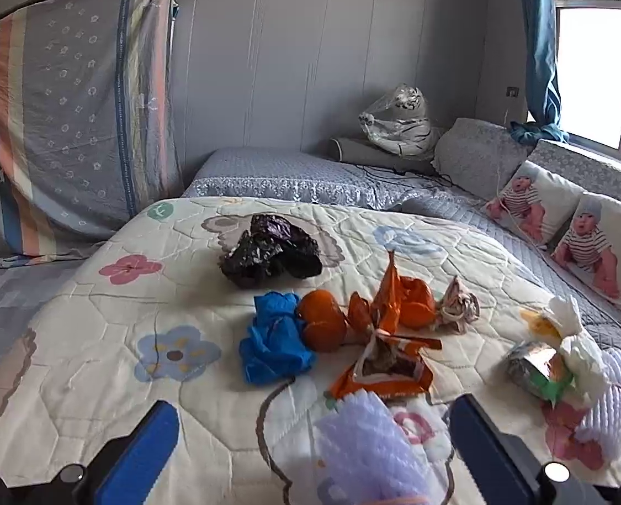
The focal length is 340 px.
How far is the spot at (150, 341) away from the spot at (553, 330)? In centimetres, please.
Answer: 45.4 centimetres.
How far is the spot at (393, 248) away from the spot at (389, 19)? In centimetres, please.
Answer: 228.7 centimetres.
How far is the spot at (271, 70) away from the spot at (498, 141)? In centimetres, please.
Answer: 149.1 centimetres.
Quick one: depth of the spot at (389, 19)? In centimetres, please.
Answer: 198.6 centimetres.
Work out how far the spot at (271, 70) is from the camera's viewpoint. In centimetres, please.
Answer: 203.7 centimetres.
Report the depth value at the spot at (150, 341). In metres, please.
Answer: 0.279 metres.
